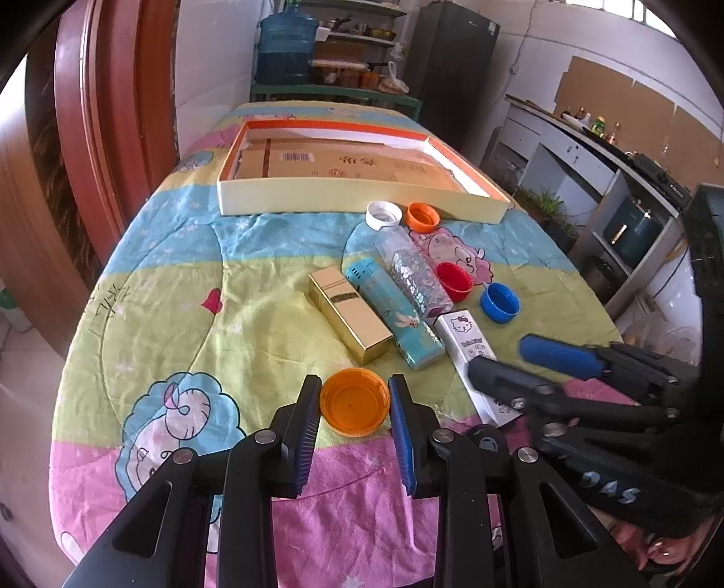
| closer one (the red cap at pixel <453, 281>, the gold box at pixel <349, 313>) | the gold box |
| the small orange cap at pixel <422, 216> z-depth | 26 cm |
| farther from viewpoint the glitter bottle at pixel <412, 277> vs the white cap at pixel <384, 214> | the white cap |
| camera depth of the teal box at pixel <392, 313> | 16 cm |
